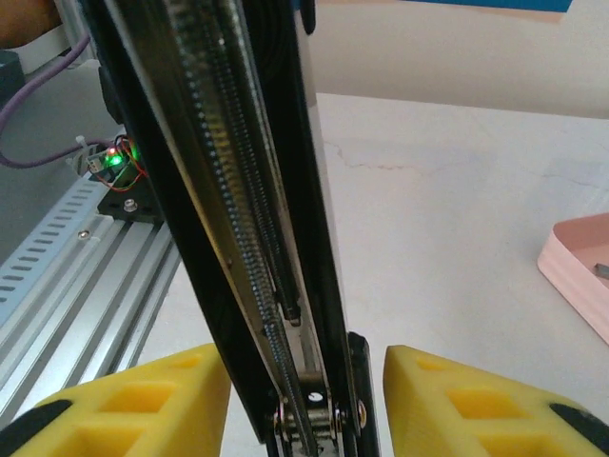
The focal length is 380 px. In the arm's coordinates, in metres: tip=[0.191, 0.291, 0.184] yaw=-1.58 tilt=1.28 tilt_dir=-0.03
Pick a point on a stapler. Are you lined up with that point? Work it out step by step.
Stapler: pixel (239, 190)
Spot straight below the gripper: (308, 362)
Error right in the image ~ -0.014 m
Error up in the image ~ -0.003 m
Image right, in the arm's axes = (cos(yaw), sin(yaw)) = (cos(-1.58), sin(-1.58)) = (-0.009, -1.000)
Image up, in the arm's axes = (-sin(yaw), cos(yaw)) = (1.000, -0.009)
Move = error right * image right + error up * image up = -0.014 * (-0.009, -1.000) + (-0.003) * (1.000, -0.009) = (-0.003, 0.014) m
Goal = tip + move = (0.191, 0.291) + (-0.003, 0.014) = (0.188, 0.305) m
Length of the move = sqrt((-0.003)**2 + 0.014**2) = 0.014 m
Lined up (within 0.02 m)? 0.014 < 0.02, so yes
